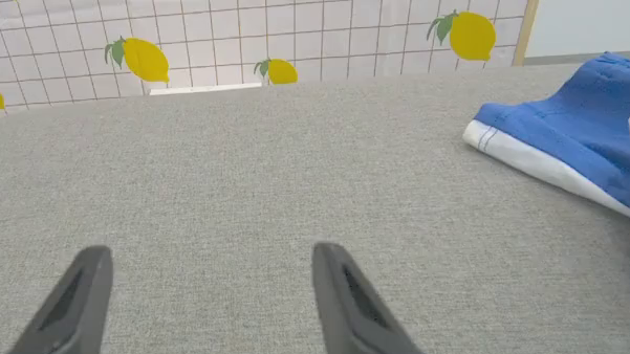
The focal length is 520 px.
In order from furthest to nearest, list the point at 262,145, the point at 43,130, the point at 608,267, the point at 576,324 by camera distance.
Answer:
the point at 43,130 → the point at 262,145 → the point at 608,267 → the point at 576,324

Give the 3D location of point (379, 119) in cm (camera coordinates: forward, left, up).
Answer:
(41.3, -4.6, 4.3)

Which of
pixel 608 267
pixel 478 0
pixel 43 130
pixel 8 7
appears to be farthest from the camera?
pixel 478 0

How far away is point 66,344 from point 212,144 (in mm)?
318

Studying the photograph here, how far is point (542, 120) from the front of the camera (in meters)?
0.36

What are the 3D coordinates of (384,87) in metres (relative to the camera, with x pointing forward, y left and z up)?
(0.479, -0.056, 0.078)

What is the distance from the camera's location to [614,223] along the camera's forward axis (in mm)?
314

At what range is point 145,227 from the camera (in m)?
0.30

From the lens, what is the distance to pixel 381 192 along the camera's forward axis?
0.33 metres

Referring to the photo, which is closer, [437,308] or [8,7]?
[437,308]

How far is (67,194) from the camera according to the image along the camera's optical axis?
0.33 meters

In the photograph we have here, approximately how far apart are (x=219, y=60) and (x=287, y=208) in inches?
27.97

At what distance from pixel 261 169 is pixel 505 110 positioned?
0.16 metres

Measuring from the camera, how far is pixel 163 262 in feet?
0.91

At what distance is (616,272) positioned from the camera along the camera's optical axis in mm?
283

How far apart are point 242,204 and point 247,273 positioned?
0.196 feet

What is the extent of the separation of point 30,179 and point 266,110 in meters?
0.20

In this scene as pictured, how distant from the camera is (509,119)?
0.36 m

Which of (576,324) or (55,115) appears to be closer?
(576,324)

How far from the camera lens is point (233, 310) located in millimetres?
252

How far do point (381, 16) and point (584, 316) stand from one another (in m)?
0.78

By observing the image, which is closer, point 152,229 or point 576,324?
point 576,324

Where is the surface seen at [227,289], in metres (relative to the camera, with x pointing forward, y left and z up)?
(0.263, 0.045, -0.059)
